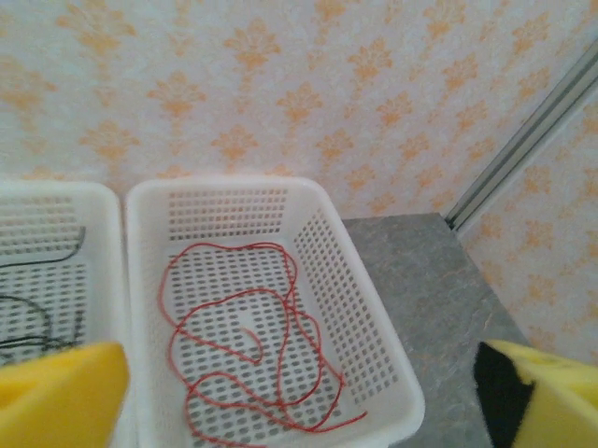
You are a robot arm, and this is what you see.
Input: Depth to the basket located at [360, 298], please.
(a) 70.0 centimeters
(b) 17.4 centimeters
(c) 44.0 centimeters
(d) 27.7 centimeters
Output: c
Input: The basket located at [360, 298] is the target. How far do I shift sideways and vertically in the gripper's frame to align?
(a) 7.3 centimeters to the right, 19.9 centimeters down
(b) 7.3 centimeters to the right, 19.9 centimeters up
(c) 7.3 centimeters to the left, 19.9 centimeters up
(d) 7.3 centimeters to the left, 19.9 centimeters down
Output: a
